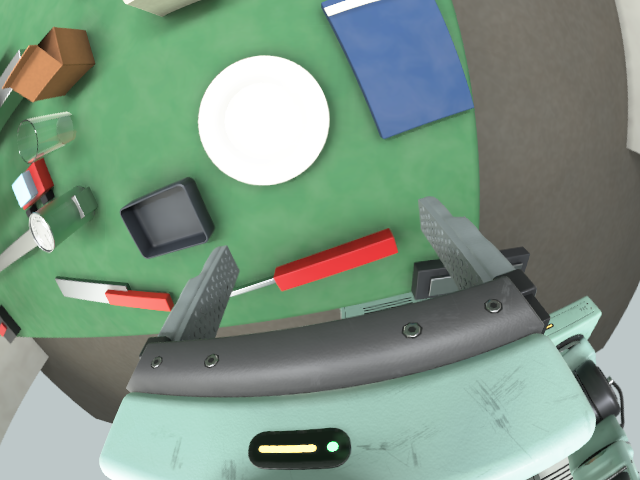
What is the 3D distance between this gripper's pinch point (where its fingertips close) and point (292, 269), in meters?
0.242

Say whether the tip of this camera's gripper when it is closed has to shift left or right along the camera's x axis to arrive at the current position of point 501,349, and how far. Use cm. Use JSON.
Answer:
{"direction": "right", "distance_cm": 3.5}

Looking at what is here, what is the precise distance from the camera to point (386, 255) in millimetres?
370

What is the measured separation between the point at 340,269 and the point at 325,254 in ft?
0.099

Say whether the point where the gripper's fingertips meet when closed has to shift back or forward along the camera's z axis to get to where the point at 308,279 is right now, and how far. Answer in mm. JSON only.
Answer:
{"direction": "forward", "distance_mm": 237}

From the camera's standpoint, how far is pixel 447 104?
276 mm

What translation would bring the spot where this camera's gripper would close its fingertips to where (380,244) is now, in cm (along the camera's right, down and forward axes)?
(7.9, 0.8, 20.8)

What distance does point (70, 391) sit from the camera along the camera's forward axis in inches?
108.45

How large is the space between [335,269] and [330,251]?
2.7 cm

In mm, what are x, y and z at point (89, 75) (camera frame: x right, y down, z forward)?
(-341, -243, 248)

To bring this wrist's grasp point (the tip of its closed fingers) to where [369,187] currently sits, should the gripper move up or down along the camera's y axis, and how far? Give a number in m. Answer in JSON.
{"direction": "up", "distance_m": 0.067}

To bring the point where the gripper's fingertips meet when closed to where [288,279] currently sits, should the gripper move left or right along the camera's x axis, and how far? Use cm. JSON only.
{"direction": "left", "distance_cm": 4.7}

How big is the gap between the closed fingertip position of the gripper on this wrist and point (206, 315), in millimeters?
75

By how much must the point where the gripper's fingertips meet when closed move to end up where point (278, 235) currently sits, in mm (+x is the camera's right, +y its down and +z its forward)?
(-61, -5, 233)

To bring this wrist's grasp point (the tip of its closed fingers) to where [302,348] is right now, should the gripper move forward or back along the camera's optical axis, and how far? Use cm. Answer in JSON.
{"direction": "back", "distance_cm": 9.2}

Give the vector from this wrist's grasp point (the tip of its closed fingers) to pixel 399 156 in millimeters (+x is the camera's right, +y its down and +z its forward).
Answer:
(100, -105, 176)

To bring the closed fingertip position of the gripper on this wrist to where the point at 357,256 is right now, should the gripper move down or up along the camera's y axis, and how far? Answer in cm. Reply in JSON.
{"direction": "down", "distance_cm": 2.4}

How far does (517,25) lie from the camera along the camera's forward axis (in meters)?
0.733

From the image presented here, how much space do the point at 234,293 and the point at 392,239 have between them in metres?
0.258

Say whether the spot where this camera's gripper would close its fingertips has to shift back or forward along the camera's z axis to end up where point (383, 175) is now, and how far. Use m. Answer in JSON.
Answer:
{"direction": "forward", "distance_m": 0.189}
